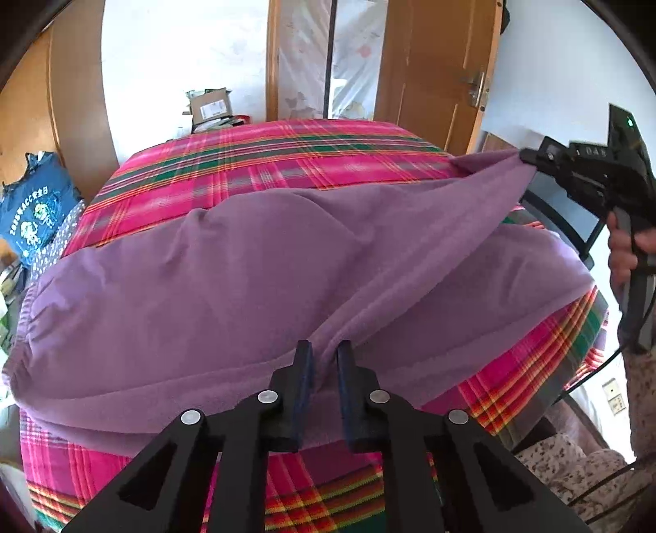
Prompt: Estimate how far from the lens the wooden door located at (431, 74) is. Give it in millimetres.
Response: About 1020 millimetres

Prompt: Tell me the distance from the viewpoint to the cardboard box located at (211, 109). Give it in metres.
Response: About 0.972 metres

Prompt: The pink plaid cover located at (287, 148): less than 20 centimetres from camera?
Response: No

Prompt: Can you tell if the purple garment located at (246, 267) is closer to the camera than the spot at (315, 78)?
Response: Yes

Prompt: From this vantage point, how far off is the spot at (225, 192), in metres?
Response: About 0.291 metres

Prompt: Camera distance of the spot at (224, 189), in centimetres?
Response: About 29.7 centimetres

